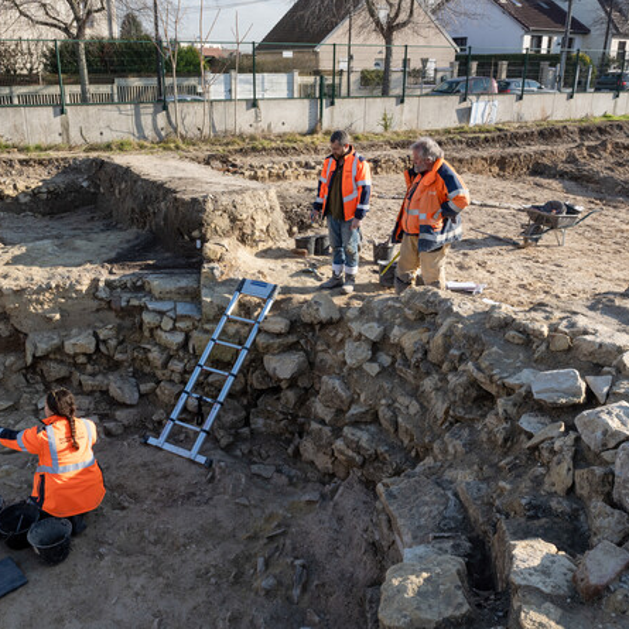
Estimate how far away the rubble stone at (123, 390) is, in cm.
637.9
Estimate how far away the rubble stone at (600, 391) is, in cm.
376.8
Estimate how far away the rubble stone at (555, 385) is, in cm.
380.3
